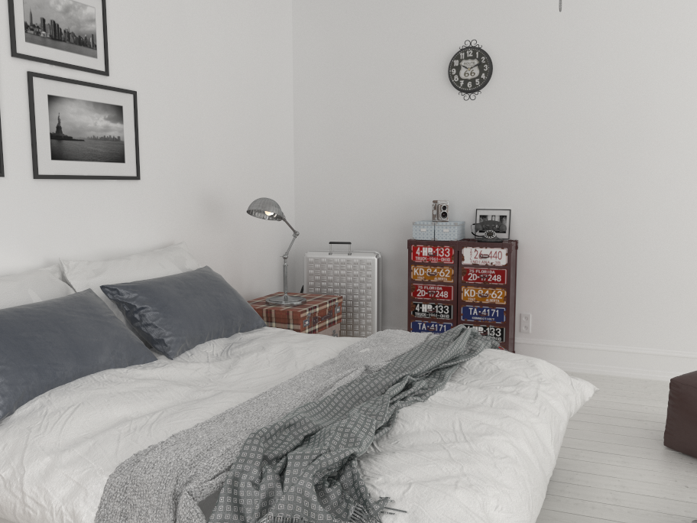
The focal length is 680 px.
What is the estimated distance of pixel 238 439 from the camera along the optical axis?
2001 millimetres

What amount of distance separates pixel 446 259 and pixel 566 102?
1363 mm

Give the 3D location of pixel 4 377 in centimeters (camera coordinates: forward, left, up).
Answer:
(232, 117, -39)

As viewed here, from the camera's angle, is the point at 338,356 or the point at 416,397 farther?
the point at 338,356

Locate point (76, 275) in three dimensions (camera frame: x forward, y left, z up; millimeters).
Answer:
(3239, 1287, -67)

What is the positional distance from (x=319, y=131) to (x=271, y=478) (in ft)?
13.0

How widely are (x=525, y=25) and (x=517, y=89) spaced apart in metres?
0.43

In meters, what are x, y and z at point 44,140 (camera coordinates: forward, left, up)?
(3.23, 1.43, 0.57)

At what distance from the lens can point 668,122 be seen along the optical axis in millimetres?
4429

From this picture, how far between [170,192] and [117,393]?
6.09 feet

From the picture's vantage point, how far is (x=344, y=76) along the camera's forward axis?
5293mm

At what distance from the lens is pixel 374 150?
5.26m

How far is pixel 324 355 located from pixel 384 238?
7.62 feet

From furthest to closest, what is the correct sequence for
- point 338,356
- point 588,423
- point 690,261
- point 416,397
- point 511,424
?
point 690,261 > point 588,423 > point 338,356 > point 416,397 > point 511,424

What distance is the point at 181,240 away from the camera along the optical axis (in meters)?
4.23

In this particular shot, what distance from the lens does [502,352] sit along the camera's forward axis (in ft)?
10.6

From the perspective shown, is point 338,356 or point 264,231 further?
point 264,231

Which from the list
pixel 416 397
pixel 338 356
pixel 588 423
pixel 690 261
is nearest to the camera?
pixel 416 397

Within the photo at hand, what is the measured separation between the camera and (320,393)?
8.24 ft

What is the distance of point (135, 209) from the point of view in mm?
3835

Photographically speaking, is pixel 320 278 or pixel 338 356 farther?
pixel 320 278

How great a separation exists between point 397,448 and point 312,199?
3571 mm

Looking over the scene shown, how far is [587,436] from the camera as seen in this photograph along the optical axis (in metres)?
3.56
